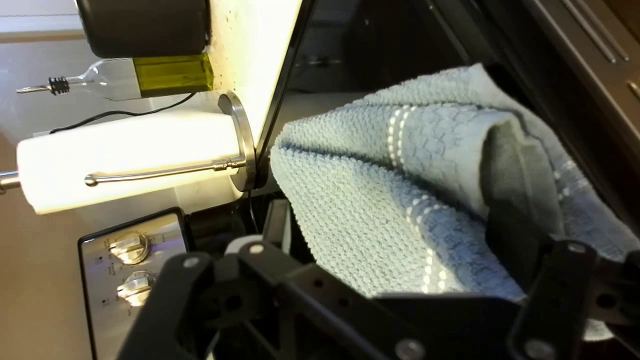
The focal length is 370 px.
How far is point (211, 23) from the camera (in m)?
0.621
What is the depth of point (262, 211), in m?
0.609
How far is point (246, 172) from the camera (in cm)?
56.7
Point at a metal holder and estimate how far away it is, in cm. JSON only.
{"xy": [230, 104], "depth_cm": 57.5}
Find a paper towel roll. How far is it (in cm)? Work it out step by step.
Location: (172, 139)
Edge pixels: (120, 120), (135, 194)
Apparent size = √((135 − 120)² + (194 − 120)²) = 76 px
True size ≈ 11.3 cm
Distance = focal length × true size ÷ apparent size = 370 × 11.3 ÷ 76 = 55.0 cm
